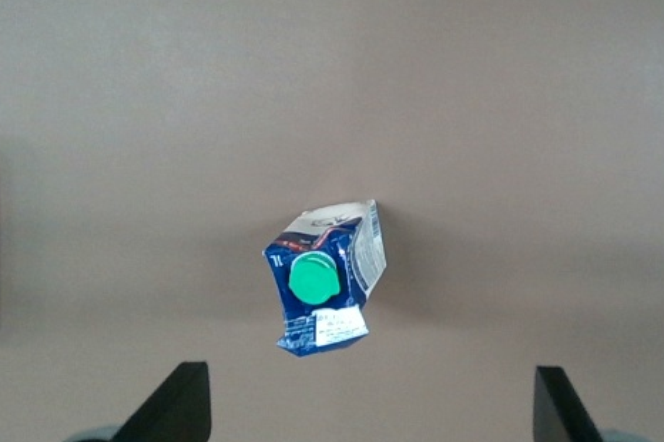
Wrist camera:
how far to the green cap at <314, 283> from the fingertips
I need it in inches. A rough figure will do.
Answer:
About 8 inches.
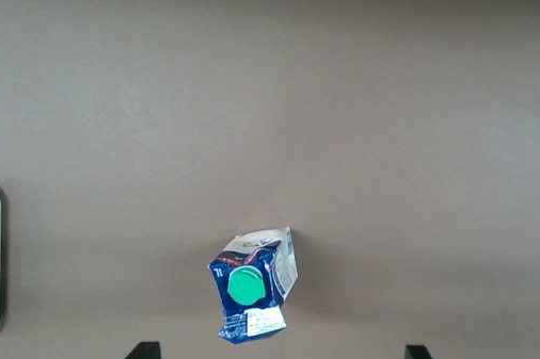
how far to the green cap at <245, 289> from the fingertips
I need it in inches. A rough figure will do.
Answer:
About 8 inches.
